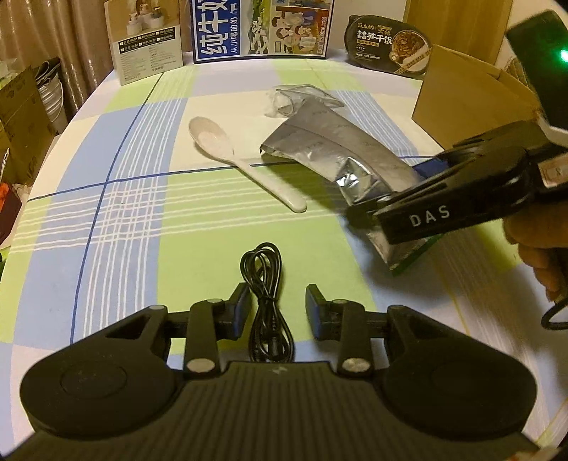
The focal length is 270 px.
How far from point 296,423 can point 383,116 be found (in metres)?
0.384

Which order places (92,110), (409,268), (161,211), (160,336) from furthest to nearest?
(92,110) → (161,211) → (409,268) → (160,336)

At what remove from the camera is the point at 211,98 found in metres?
0.340

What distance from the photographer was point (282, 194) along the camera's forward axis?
0.226 meters

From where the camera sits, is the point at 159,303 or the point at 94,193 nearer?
the point at 159,303

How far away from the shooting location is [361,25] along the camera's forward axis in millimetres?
411

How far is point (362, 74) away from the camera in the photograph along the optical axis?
1.465ft

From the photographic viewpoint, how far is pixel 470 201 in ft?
0.310

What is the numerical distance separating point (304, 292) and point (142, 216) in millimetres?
148

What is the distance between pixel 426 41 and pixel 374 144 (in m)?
0.477

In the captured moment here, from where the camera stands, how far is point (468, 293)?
0.175 meters

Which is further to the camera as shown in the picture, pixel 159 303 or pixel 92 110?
pixel 92 110

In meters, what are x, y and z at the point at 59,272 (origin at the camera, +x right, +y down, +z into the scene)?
(-0.186, 0.040, 0.165)

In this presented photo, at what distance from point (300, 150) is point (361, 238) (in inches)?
3.34

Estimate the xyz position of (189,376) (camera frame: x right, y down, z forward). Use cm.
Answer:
(-2.3, 3.8, 5.7)

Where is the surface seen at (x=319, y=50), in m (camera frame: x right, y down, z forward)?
(0.085, -0.369, 0.466)

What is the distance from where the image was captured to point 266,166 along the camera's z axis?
0.254 metres

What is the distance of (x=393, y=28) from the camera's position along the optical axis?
408mm

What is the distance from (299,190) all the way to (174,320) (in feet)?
0.554

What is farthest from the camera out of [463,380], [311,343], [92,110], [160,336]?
[92,110]

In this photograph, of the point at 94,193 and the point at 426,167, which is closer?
the point at 426,167

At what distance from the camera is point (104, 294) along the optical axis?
0.160m

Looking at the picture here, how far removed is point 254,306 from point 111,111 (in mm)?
366
